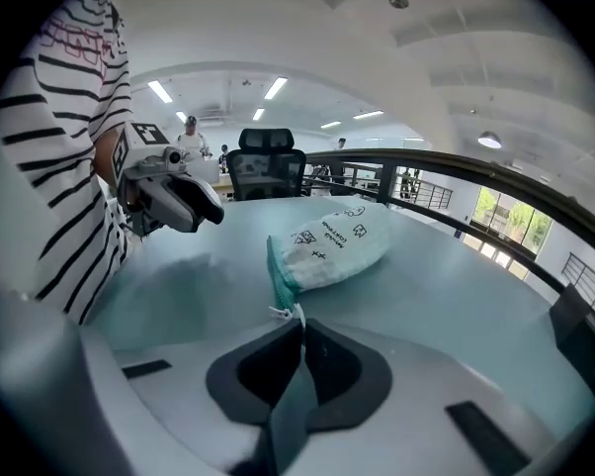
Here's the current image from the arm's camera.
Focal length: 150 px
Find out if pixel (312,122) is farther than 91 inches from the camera yes
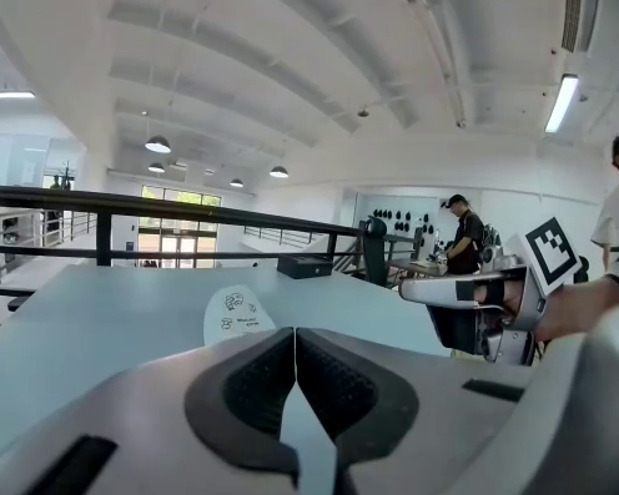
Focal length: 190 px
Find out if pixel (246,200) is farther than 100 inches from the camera yes
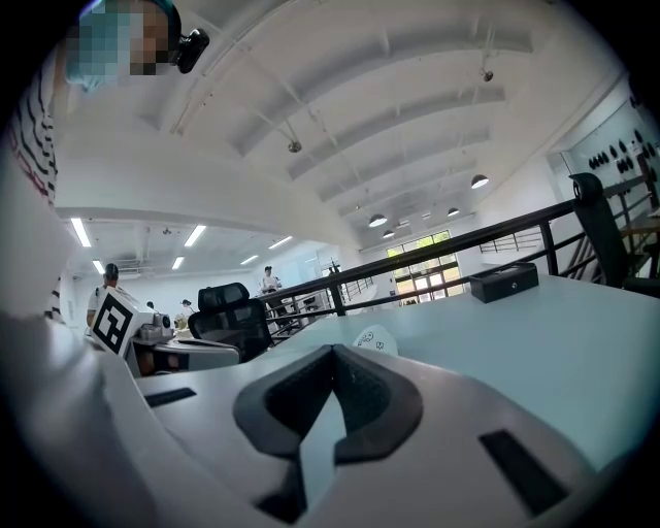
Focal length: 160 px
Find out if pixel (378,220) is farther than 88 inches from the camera yes
